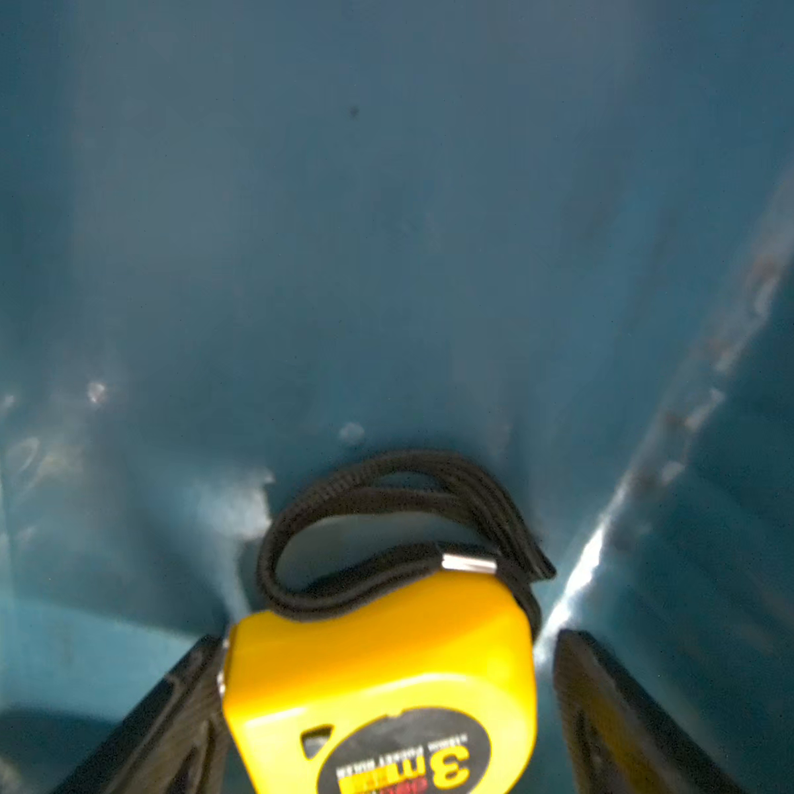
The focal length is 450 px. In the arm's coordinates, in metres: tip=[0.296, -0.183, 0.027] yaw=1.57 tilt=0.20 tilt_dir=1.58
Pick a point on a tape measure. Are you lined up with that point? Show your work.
Tape measure: at (377, 681)
Going straight down, the gripper lands at: (377, 650)
Gap right in the image ≈ -0.003 m
Gap up in the image ≈ 0.013 m (measured in the arm's xy plane; from this camera angle, the point appears below the landing spot)
Image right, in the arm's axes = (cos(yaw), sin(yaw)) = (cos(1.57), sin(1.57)) = (0.001, 1.000)
Image up, in the arm's axes = (-sin(yaw), cos(yaw)) = (-1.000, 0.001)
Move = gap right * image right + gap up * image up = -0.003 * (0.001, 1.000) + 0.013 * (-1.000, 0.001) = (-0.013, -0.003) m
Goal = tip + move = (0.296, -0.183) + (-0.013, -0.003) = (0.283, -0.186) m
Distance to move = sqrt((-0.013)^2 + (-0.003)^2) = 0.013 m
Lined up (within 0.02 m)? 0.013 < 0.02, so yes
